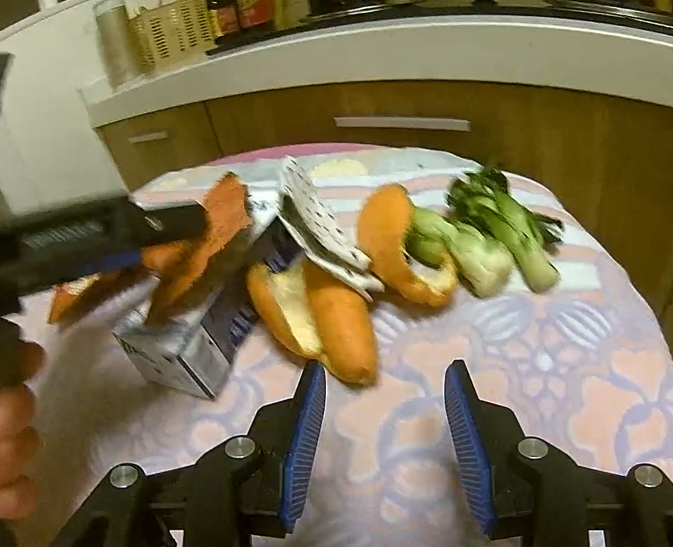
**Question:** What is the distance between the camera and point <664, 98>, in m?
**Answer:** 0.199 metres

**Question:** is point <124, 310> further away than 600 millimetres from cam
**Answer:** no

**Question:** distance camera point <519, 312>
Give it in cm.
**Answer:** 17.5 centimetres

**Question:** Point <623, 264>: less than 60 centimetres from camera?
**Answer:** yes

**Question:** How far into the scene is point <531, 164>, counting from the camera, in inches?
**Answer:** 12.6 inches

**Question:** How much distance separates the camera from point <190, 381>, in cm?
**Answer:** 17.7 centimetres

